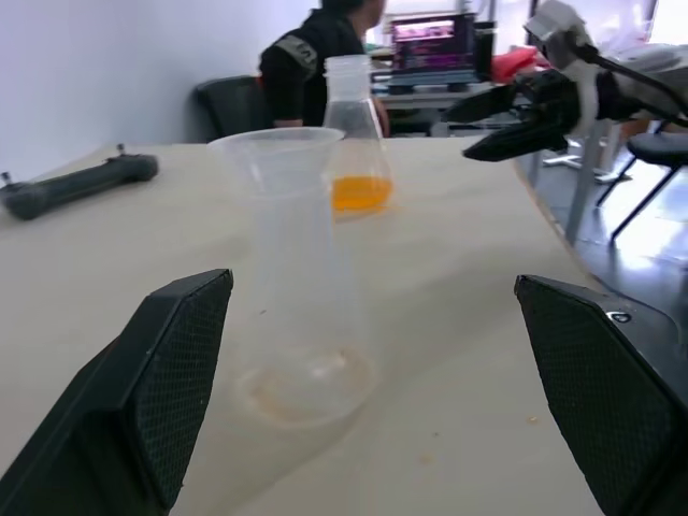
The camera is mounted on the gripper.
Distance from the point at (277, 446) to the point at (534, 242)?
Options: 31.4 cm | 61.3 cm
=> 31.4 cm
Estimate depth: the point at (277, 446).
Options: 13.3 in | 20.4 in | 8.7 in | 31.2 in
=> 8.7 in
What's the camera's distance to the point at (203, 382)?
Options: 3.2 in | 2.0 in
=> 3.2 in
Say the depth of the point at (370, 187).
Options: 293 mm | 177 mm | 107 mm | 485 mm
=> 485 mm
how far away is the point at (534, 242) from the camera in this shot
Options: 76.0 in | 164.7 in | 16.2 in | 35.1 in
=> 16.2 in
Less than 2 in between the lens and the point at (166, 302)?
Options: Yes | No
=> No
